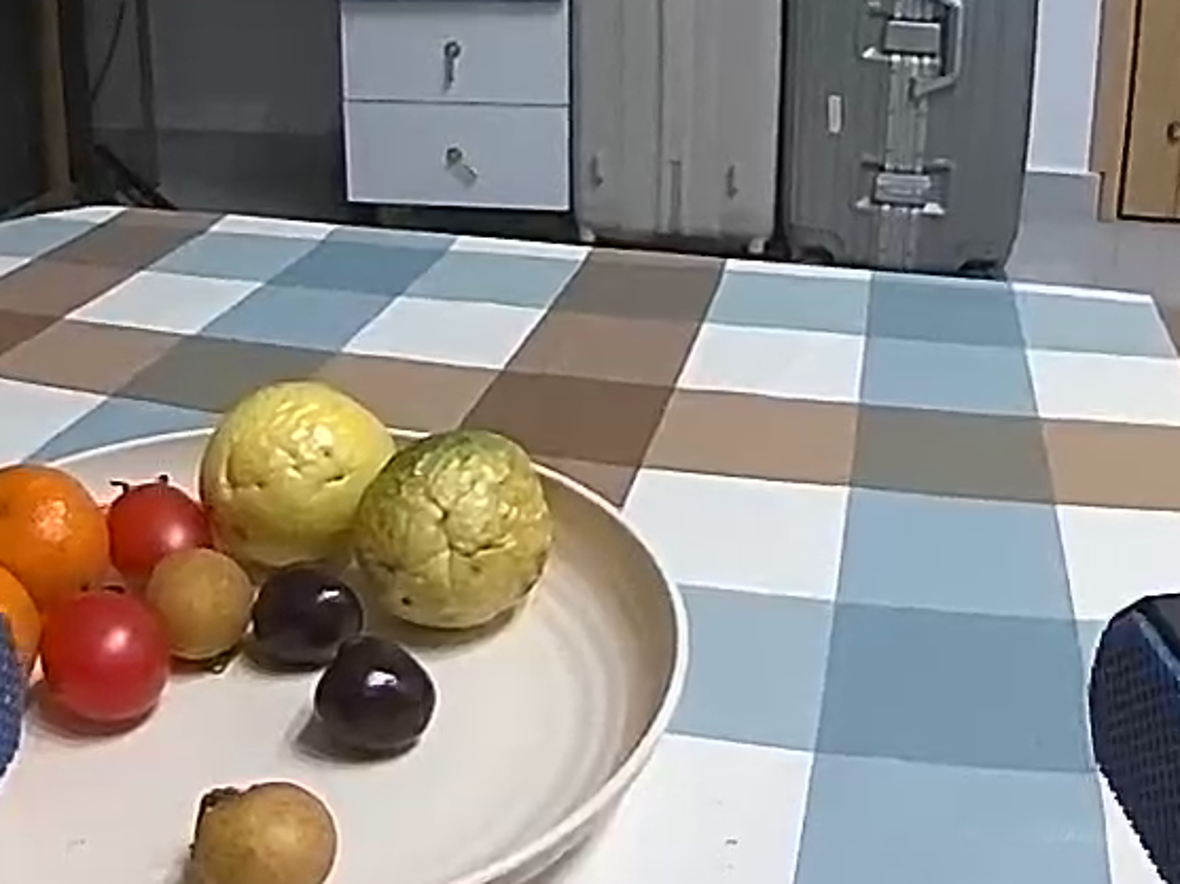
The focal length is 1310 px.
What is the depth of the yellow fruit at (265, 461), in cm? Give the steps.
Actual size ≈ 4.4 cm
Edges: (214, 430), (352, 514)
Size in the image = √((352 - 214)² + (514 - 430)²) = 162 px
Depth = focal length × actual size / size in the image = 1310 × 4.4 / 162 = 35.6 cm
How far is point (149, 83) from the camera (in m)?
2.605
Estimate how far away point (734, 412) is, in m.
0.448
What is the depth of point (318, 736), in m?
0.278
